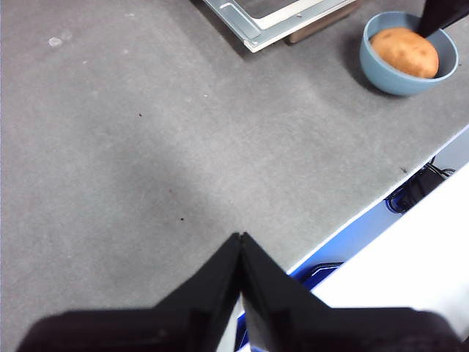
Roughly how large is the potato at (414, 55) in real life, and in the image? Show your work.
Real size ≈ 8.6 cm
Endpoints: (377, 34), (438, 69)
Size in the image = √((438 - 377)² + (69 - 34)²) = 70 px
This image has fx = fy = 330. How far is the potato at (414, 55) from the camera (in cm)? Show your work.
Distance from the camera = focal length × real size / size in the image = 330 × 8.6 / 70 = 40.5 cm
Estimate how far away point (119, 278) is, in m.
0.336
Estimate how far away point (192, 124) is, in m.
0.413
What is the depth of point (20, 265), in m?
0.335
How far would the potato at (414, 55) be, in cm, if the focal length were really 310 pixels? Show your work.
Distance from the camera = focal length × real size / size in the image = 310 × 8.6 / 70 = 38.1 cm
